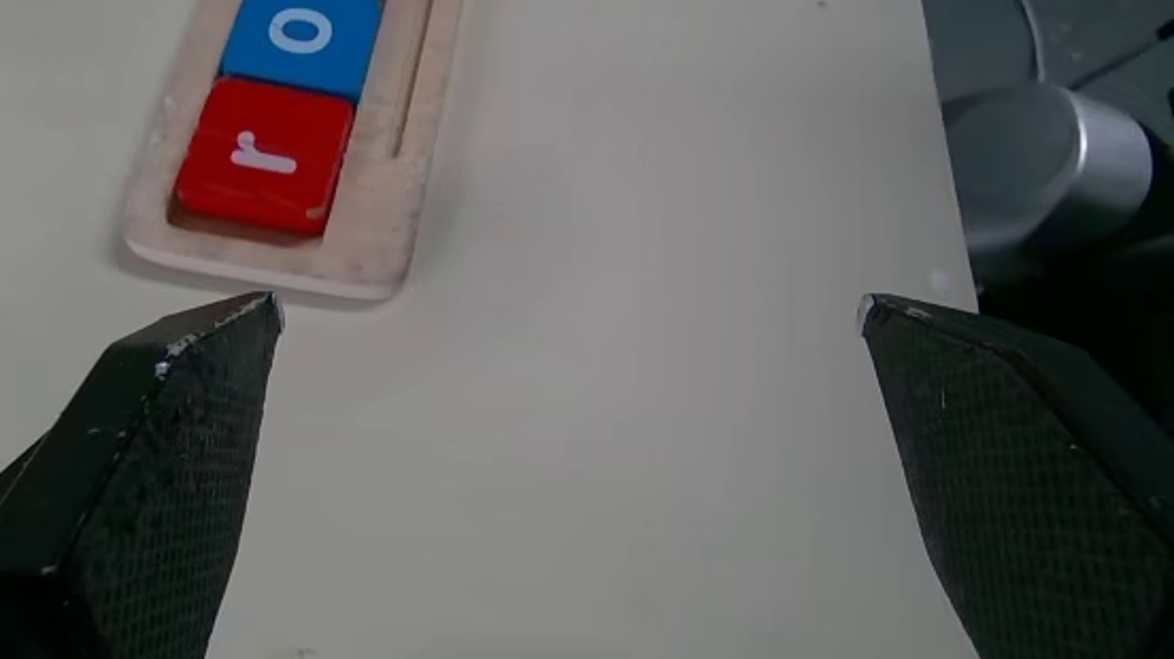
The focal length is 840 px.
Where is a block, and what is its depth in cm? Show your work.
Position in the image: (303, 32)
Edges: (237, 19), (370, 48)
Size in pixels = √((370 - 237)² + (48 - 19)²) = 136 px
Actual size ≈ 3.1 cm
Depth = focal length × actual size / size in pixels = 840 × 3.1 / 136 = 19.1 cm
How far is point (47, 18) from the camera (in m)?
0.193
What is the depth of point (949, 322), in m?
0.086
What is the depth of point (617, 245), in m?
0.190
